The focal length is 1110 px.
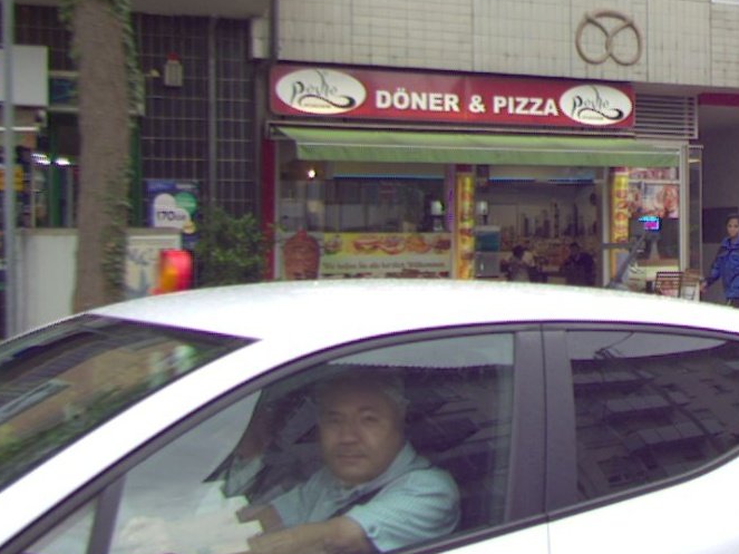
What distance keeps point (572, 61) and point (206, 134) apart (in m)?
5.17

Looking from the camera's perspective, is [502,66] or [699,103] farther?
[699,103]

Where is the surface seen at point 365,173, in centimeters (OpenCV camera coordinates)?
(-1, -175, 1975)

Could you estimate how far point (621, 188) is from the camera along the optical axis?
53.4 ft

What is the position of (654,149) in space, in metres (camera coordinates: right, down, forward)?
(3.84, -1.64, 14.45)

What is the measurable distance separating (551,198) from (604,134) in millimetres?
5276

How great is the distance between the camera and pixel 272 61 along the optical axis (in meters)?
14.7

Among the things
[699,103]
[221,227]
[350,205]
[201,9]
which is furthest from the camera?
[350,205]

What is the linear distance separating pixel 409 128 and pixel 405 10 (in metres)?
1.53

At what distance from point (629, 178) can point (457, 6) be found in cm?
362

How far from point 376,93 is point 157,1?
2.94 metres

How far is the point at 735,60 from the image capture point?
16.3 meters

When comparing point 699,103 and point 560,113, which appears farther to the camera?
point 699,103

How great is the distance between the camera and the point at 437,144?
1372 centimetres

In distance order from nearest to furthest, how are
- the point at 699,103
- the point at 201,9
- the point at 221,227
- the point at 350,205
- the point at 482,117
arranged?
the point at 221,227 → the point at 201,9 → the point at 482,117 → the point at 699,103 → the point at 350,205

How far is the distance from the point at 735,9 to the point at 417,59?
5.20 m

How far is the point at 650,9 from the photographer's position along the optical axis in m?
15.9

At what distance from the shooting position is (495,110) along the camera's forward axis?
15.5 meters

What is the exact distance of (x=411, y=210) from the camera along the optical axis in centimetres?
2047

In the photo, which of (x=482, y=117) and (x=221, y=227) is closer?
(x=221, y=227)

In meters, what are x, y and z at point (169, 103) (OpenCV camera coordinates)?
(-2.43, -2.11, 14.57)

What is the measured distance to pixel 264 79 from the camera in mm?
14870

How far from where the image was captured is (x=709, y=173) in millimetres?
20808
